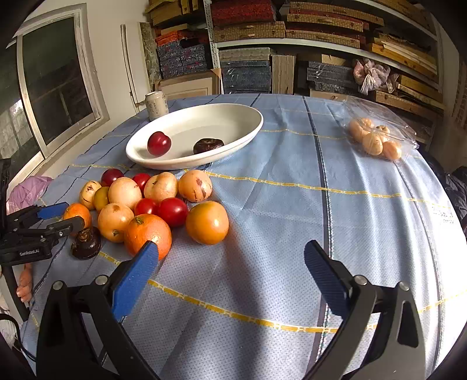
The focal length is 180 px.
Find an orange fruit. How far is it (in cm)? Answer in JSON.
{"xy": [206, 223], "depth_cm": 14.6}
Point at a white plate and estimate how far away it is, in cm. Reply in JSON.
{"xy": [235, 124], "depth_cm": 34.7}
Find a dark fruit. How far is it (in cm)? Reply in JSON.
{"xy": [159, 143], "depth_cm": 26.6}
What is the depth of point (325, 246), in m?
0.14
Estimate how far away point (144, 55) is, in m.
1.14
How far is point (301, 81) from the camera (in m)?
1.11
